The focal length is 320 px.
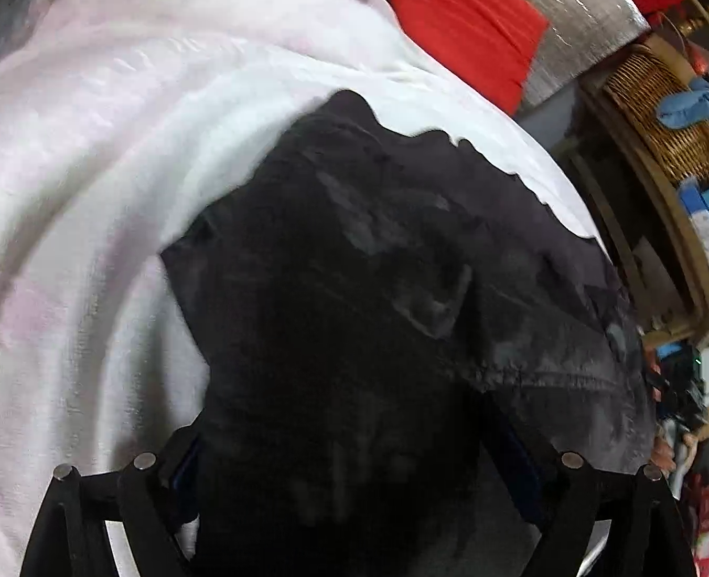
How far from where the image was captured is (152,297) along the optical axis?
104mm

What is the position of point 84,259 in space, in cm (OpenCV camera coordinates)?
(-10.2, -1.3, 9.0)

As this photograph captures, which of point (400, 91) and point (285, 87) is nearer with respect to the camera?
point (285, 87)

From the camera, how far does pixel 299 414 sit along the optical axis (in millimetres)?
84

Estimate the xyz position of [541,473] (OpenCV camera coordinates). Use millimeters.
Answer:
(48, 47, 62)

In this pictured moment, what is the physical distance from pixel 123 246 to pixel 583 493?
167 millimetres

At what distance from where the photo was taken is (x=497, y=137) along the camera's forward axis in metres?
0.40

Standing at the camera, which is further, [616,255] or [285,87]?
[616,255]

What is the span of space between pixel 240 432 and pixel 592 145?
4.121ft

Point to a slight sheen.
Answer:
(409,285)

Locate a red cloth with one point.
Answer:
(466, 29)

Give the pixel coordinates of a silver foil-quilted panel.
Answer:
[582, 8]

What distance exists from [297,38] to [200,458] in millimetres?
363

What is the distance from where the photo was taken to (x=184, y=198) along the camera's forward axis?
127 mm

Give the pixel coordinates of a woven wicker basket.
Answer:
(678, 149)

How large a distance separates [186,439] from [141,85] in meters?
0.20

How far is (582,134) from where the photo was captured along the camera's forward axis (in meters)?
0.83

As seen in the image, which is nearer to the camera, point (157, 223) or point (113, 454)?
point (113, 454)

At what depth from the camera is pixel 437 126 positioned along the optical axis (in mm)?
305

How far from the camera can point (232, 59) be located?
0.19 meters

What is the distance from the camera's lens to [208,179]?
137 mm
